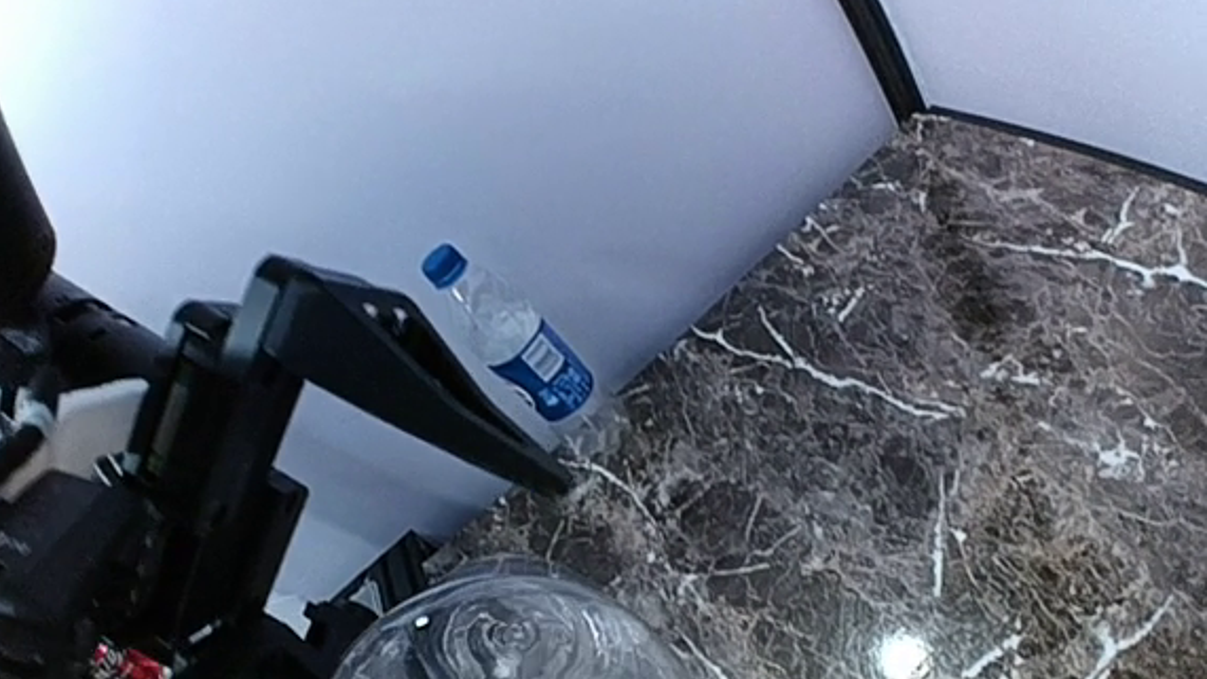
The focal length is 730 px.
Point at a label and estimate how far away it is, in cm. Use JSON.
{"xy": [546, 373], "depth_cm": 57.8}
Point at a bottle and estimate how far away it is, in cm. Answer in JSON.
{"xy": [510, 337], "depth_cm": 55.7}
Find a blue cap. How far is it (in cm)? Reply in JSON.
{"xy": [442, 267], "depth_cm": 52.7}
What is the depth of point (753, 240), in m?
0.706
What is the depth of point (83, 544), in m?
0.109
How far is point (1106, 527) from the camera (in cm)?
31.1
